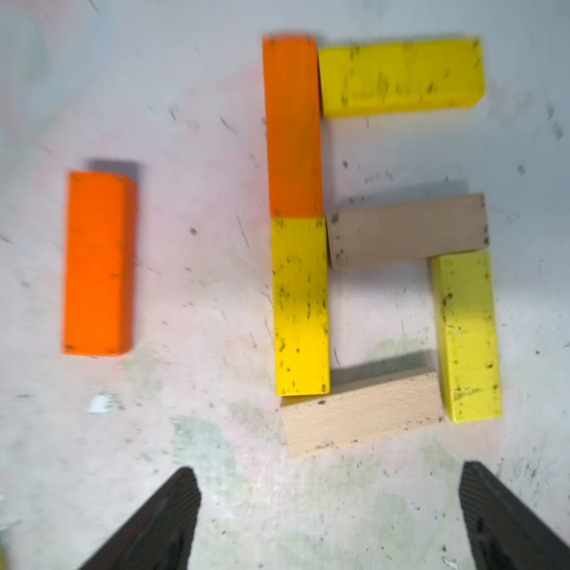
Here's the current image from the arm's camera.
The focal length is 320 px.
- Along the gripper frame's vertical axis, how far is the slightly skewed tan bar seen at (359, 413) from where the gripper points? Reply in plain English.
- In the gripper frame, the vertical correction needed to align with the slightly skewed tan bar seen at (359, 413) is 5cm down.
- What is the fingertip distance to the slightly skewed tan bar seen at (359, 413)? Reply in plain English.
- Around 8cm to the slightly skewed tan bar seen at (359, 413).
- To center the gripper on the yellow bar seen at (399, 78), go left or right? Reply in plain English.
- Right, no doubt.
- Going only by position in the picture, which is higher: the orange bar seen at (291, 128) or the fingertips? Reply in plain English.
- The orange bar seen at (291, 128) is higher in the picture.
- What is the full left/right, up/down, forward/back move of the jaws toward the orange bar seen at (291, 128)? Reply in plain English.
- 2cm left, 9cm up and 13cm forward, relative to the hand.
